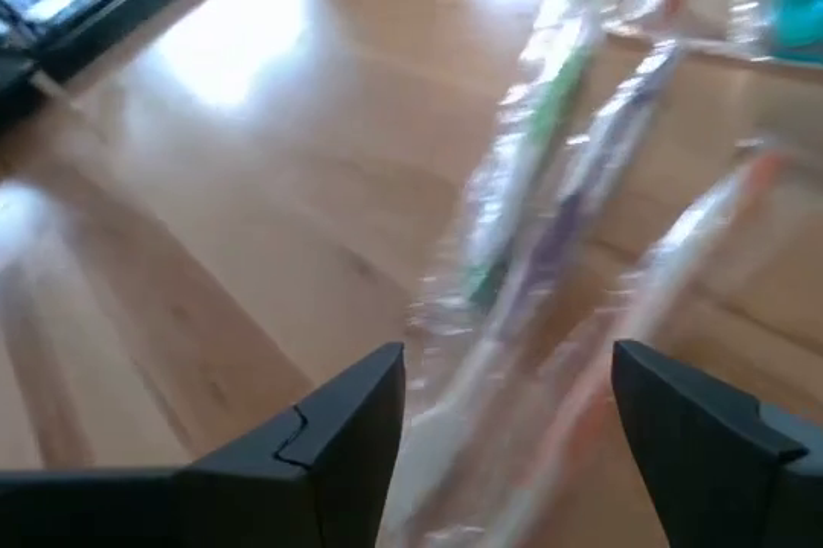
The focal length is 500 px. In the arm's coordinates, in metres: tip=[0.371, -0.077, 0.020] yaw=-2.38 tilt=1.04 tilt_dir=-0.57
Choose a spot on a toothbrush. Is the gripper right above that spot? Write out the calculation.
Toothbrush: at (441, 428)
Going straight down, the gripper lands at: (550, 402)
Error right in the picture ≈ -0.031 m
Error up in the picture ≈ -0.004 m
Picture right, in the arm's axes = (cos(yaw), sin(yaw)) = (cos(-2.38), sin(-2.38)) = (-0.724, -0.690)
Picture up, in the arm's axes = (-sin(yaw), cos(yaw)) = (0.690, -0.724)
Move = error right × picture right + error up × picture up = -0.031 × (-0.724, -0.690) + (-0.004) × (0.690, -0.724) = (0.020, 0.024) m
Target = tip + move = (0.371, -0.077) + (0.020, 0.024) = (0.391, -0.053) m
Distance to move = √(0.020² + 0.024²) = 0.031 m
Lined up (within 0.02 m)? 0.031 ≥ 0.02, so no
